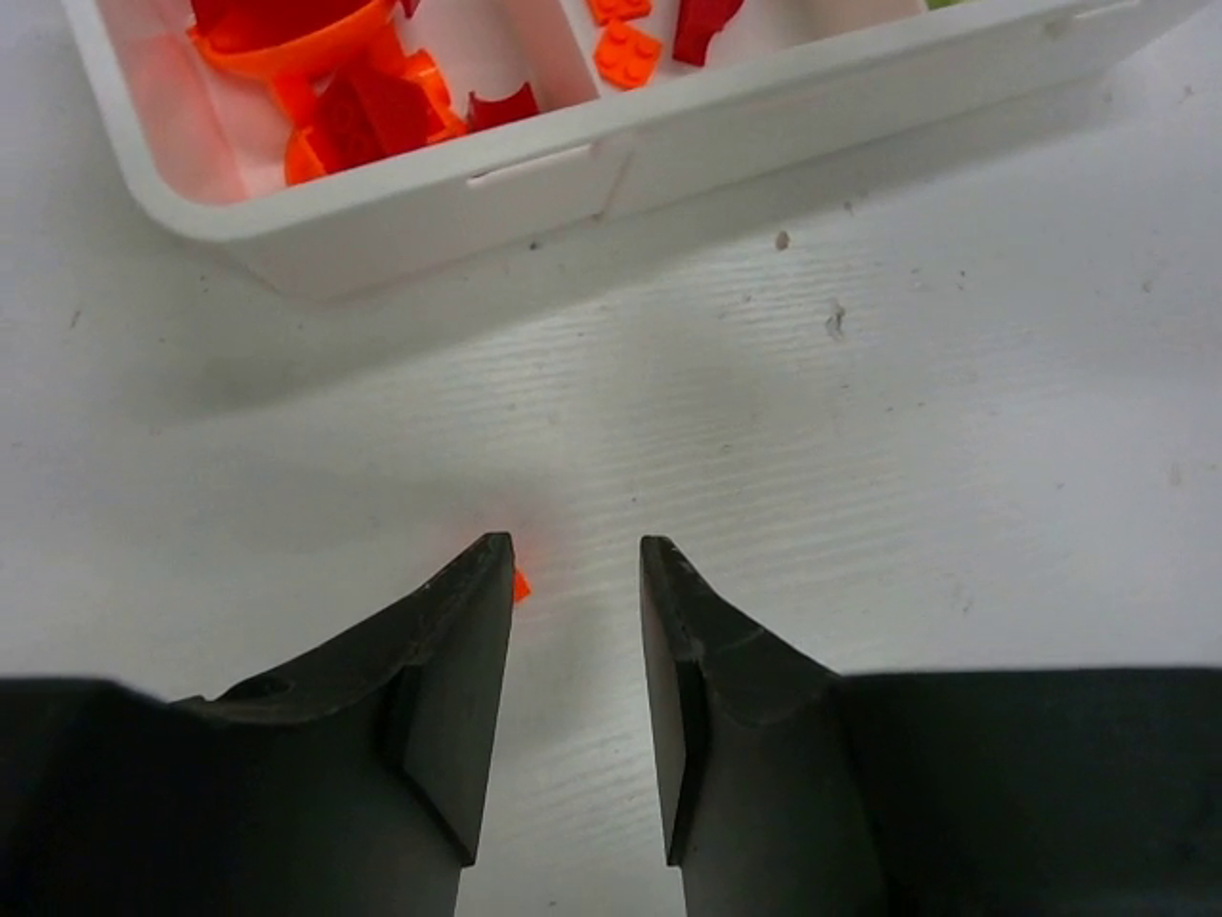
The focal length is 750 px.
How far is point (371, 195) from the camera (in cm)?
12.7
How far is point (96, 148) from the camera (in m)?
0.18
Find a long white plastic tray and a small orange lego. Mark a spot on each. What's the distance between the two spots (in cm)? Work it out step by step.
Long white plastic tray: pixel (808, 77), depth ~ 14.8 cm
Small orange lego: pixel (625, 56), depth ~ 20.1 cm
Offset across the image ~ 4.9 cm
Depth offset = 20.1 - 14.8 = 5.3 cm
Total distance = sqrt(offset across the image**2 + depth offset**2) = sqrt(4.9**2 + 5.3**2) = 7.2 cm
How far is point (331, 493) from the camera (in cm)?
18.0
